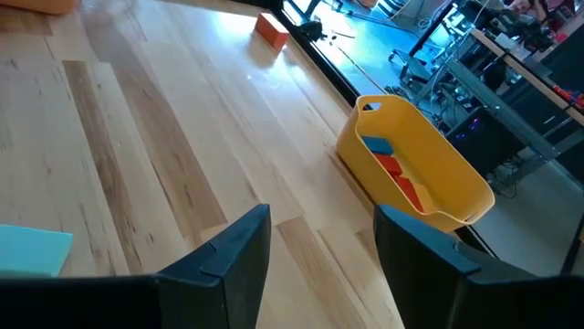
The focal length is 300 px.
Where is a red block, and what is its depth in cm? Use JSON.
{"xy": [270, 28], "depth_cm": 53.8}
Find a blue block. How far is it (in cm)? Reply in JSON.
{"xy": [378, 144], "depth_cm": 46.3}
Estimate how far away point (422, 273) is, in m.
0.072
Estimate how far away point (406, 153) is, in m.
0.474
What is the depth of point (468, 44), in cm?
262.8
